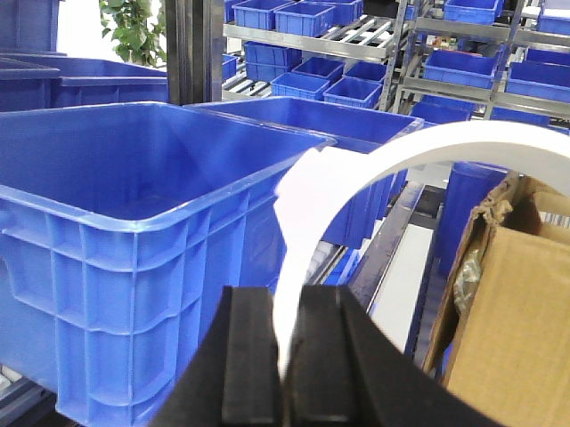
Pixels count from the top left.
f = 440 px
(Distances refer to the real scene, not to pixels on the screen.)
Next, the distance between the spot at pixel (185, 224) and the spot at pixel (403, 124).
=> about 72.5cm
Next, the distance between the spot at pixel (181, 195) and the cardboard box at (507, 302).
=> about 53.9cm
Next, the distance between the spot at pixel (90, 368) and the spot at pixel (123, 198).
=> about 41.7cm
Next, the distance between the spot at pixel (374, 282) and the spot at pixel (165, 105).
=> about 41.2cm
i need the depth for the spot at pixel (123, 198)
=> about 68.3cm
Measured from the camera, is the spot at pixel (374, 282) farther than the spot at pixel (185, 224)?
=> yes
